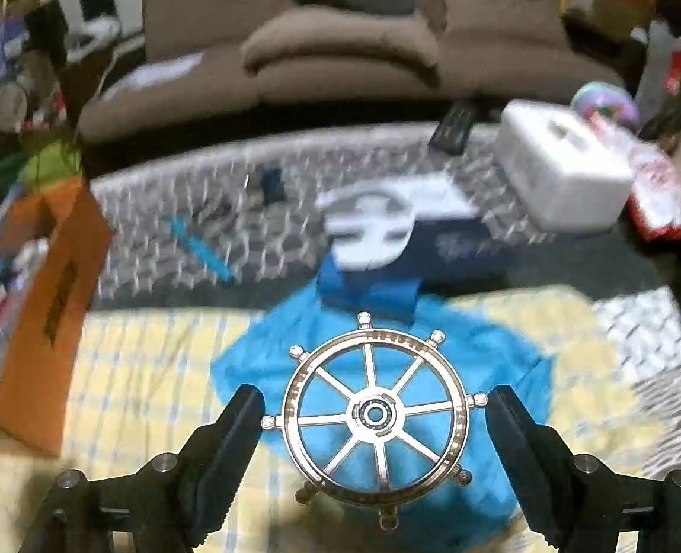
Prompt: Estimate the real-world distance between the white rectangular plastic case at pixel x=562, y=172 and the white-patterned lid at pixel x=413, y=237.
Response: About 16.9cm

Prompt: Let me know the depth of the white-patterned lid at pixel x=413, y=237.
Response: About 31.3cm

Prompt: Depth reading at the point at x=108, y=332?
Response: About 31.3cm

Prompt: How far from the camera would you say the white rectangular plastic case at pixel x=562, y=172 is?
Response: About 30.2cm

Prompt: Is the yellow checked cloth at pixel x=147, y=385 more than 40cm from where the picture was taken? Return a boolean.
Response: False

